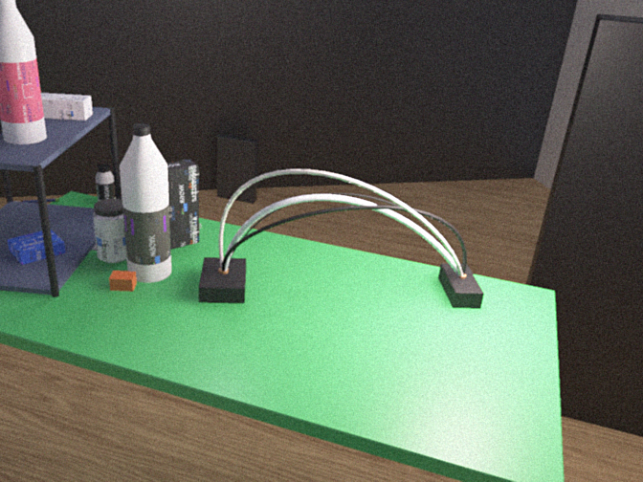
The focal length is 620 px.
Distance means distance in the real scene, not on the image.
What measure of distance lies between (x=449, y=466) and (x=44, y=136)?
36.30 inches

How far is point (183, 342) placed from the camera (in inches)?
42.16

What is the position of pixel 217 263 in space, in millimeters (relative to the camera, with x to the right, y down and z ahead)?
(-211, 46, 1251)

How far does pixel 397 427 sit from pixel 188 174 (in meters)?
0.691

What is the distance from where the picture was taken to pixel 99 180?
59.38 inches

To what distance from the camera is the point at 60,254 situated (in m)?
1.281

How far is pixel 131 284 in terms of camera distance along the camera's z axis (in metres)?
1.194

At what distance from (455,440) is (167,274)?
65.1 cm

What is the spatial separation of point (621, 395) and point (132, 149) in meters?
1.938

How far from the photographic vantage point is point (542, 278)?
2164 millimetres

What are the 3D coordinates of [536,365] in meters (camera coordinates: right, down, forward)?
(0.369, 0.215, 1.097)

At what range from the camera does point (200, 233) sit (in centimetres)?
144.2

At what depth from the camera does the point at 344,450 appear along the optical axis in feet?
6.965

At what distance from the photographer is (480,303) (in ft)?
4.063

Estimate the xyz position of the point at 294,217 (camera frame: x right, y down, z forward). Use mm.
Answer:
(-50, -42, 1121)

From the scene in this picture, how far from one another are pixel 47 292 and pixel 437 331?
0.741 metres

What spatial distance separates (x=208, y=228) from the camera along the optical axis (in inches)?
57.95
